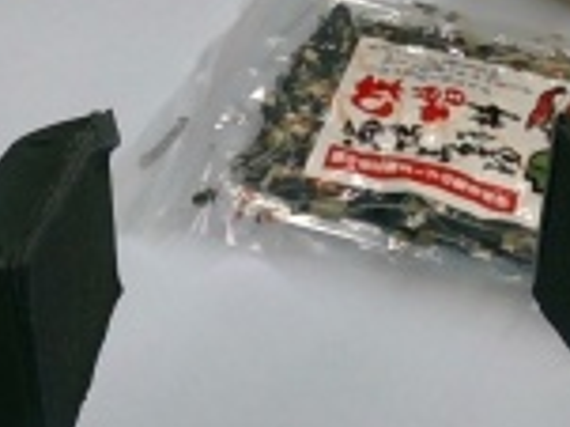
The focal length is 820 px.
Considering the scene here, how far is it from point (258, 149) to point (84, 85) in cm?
10.1

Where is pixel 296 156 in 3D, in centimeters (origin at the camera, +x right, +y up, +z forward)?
(0.4, 2.3, 33.7)

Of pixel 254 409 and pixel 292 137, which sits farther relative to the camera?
pixel 292 137

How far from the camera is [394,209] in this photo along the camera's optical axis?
314 mm

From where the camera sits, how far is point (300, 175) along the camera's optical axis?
33.1 cm

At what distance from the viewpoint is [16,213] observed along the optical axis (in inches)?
3.24

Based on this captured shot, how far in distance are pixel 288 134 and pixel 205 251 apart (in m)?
0.064

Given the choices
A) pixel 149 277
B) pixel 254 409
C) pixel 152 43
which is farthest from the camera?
pixel 152 43

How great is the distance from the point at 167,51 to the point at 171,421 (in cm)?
20.3

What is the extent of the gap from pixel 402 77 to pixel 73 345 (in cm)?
30.4

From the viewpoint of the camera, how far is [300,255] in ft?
1.045

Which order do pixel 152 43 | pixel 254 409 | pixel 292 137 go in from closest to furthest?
pixel 254 409, pixel 292 137, pixel 152 43

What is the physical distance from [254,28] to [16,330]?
1.111 ft

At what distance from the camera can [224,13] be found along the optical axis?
1.409 feet

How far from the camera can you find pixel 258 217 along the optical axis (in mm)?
318

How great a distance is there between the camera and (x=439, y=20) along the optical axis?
1.330ft

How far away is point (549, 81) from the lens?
37.7 centimetres

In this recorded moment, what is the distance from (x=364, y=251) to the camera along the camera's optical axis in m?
0.321

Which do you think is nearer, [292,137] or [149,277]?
[149,277]

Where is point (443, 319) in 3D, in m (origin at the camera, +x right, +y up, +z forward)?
(0.058, -0.039, 0.302)

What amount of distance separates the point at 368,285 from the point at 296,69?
115 mm

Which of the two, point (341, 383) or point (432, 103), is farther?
point (432, 103)

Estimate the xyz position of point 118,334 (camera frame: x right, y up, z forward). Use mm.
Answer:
(-60, -43, 294)
